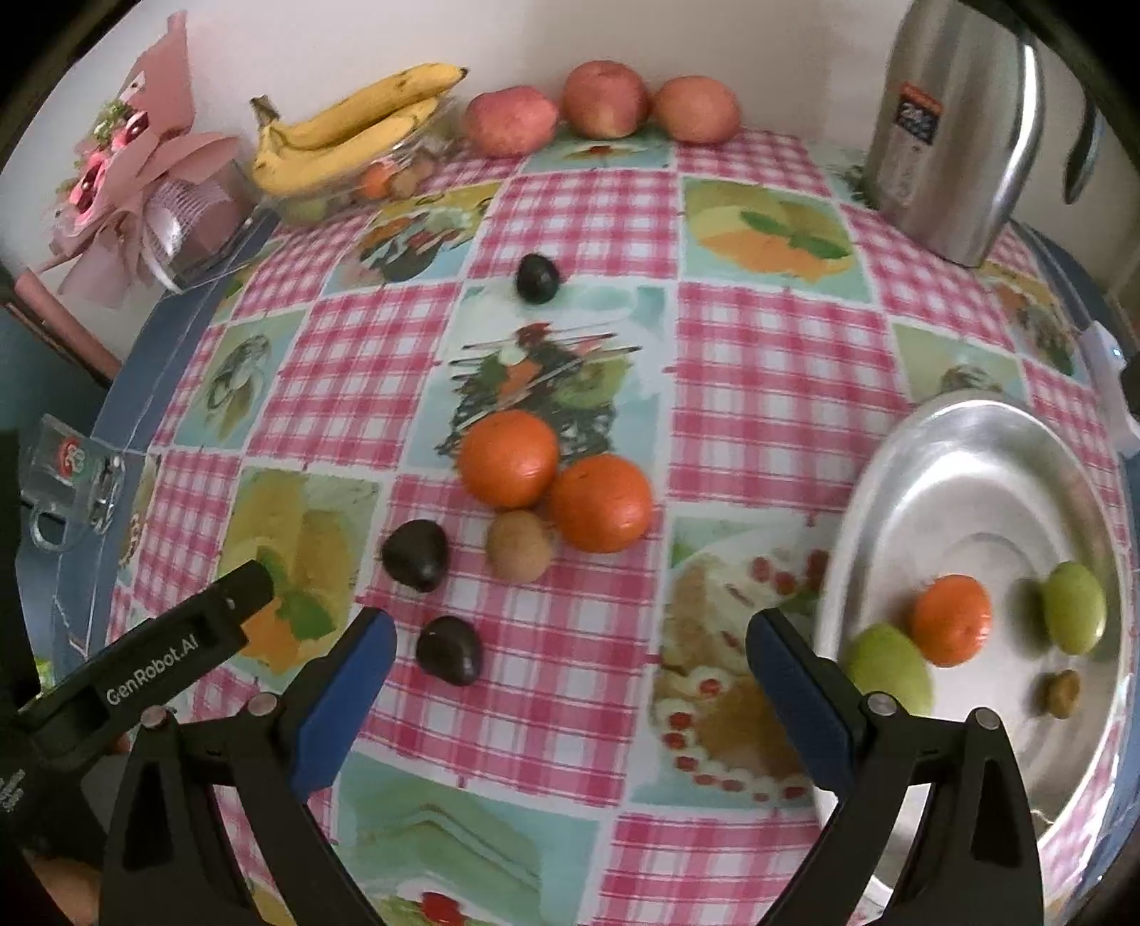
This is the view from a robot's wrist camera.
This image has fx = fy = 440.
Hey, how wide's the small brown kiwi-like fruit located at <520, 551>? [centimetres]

2.4 cm

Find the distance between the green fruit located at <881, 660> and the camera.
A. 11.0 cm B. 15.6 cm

A. 11.0 cm

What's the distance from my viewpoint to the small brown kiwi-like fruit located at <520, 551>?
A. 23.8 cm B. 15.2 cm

B. 15.2 cm

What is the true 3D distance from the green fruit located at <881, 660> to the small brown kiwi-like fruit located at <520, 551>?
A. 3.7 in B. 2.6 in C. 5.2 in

C. 5.2 in

